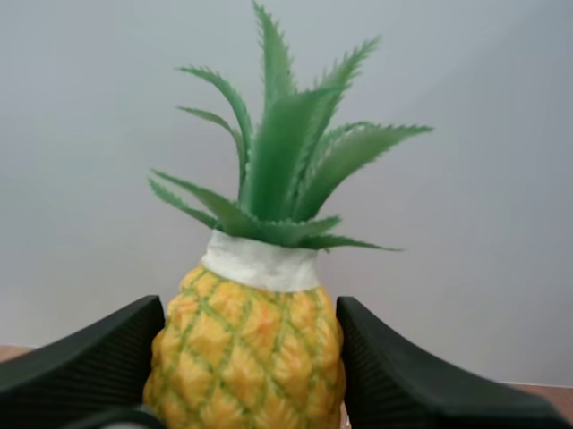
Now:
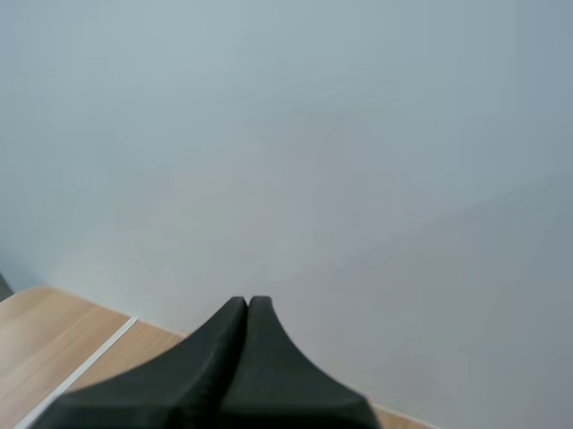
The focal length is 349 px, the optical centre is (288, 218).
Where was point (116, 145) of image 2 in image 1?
[8, 194]
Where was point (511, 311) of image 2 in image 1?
[338, 260]
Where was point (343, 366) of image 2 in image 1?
hidden
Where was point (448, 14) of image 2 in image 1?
[231, 72]
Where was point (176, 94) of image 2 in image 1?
[56, 144]
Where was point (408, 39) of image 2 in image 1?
[213, 88]
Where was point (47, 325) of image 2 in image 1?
out of view
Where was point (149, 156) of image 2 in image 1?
[42, 199]
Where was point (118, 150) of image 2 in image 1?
[11, 198]
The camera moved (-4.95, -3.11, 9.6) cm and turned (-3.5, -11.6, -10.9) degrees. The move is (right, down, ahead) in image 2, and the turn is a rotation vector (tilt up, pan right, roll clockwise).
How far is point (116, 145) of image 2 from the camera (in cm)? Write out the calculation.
In image 1: (8, 194)
Lens distortion: small
Corrected for the turn = (8, 194) rotated by (3.5, 11.6, 10.9) degrees = (117, 136)
Parallax in y = 136 − 145 = -9 px, too small to triangulate
Depth ≈ 34.1 cm
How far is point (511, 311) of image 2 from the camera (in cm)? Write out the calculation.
In image 1: (338, 260)
Lens distortion: small
Corrected for the turn = (338, 260) rotated by (3.5, 11.6, 10.9) degrees = (405, 256)
Parallax in x = 405 − 511 = -106 px
Pixels from centre = 405 − 288 = 117 px
Depth = (focal length × move right − pixels from centre × move ahead) / parallax = (349 × (-4.95) − 117 × 9.6) / (-106) = (-1727.55 − 1123.2) / (-106) = -2850.75 / (-106) = 26.9 cm
